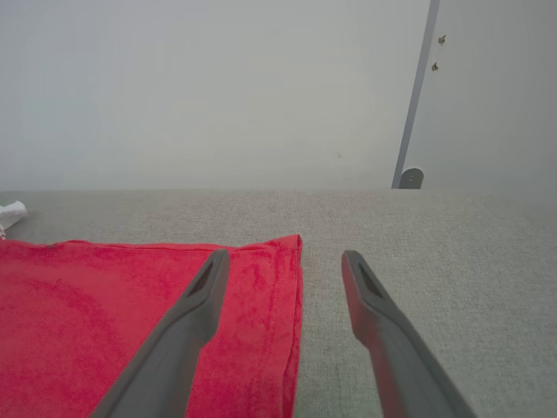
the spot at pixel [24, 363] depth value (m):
0.174
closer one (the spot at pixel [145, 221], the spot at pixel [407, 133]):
spot at pixel [145, 221]
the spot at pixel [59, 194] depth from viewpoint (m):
0.364
